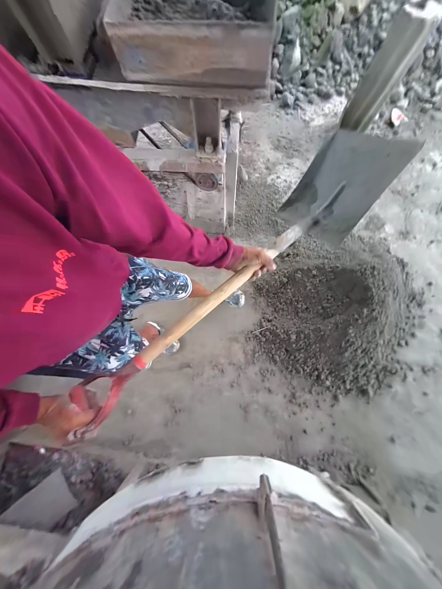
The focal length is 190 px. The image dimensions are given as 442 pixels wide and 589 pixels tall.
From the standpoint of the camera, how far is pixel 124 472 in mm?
1017

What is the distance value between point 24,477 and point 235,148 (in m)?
2.12

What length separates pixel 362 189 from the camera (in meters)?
0.53

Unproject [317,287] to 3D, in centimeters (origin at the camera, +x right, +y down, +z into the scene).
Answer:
(59.6, -4.1, 116.5)

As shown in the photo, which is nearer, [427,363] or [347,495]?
[347,495]

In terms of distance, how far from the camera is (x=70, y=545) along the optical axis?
0.50m

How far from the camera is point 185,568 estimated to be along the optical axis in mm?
321

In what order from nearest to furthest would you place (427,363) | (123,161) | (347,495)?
(123,161), (347,495), (427,363)

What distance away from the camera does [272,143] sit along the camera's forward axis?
1.70m

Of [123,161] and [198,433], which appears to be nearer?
[123,161]

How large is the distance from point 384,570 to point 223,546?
30.5cm

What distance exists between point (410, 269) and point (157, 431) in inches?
76.42

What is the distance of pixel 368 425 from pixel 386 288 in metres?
0.82

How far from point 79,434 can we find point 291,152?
2.21m

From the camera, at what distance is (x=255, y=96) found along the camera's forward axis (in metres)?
0.62

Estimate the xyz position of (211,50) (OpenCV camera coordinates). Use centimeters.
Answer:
(-2.8, -69.7, 54.0)

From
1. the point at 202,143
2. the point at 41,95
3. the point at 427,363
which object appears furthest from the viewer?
the point at 427,363

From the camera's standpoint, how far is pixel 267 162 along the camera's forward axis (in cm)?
161.6

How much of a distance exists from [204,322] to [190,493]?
86.3 cm

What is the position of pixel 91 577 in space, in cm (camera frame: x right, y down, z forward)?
(-24.3, 53.2, 35.5)

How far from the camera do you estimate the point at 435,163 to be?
157.4 cm

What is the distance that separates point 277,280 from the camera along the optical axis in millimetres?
1265

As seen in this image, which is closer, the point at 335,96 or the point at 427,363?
the point at 427,363
